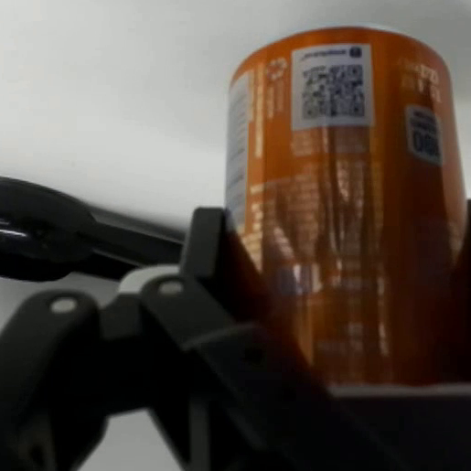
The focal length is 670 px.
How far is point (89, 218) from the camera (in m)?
0.369
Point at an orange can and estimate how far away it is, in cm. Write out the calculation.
Location: (341, 147)
Endpoints: (228, 217), (465, 199)
Span in the image = √((465 − 228)² + (217 − 199)²) = 238 px
Actual span ≈ 5.2 cm
Depth = focal length × actual span ÷ span in the image = 670 × 5.2 ÷ 238 = 14.6 cm
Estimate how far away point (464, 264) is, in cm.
13.8
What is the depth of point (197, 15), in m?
0.210
